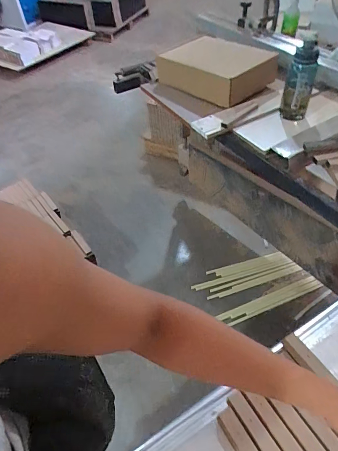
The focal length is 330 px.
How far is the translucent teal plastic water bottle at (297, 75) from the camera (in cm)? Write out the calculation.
Endpoints: (309, 39), (290, 120)
Real size ≈ 25.3 cm
Size in pixels = √((309 - 290)² + (120 - 39)²) = 83 px
Depth = focal length · real size / size in pixels = 330 · 25.3 / 83 = 100.6 cm
